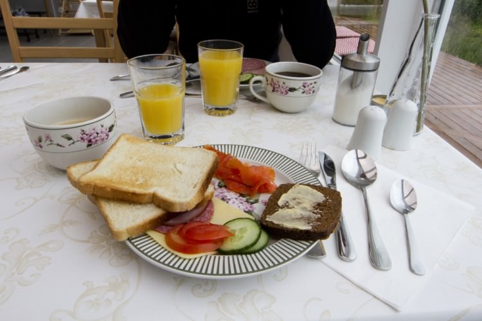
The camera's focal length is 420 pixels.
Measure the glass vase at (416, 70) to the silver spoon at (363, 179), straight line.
Roughly 27 cm in a straight line.

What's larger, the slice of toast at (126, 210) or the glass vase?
It's the glass vase.

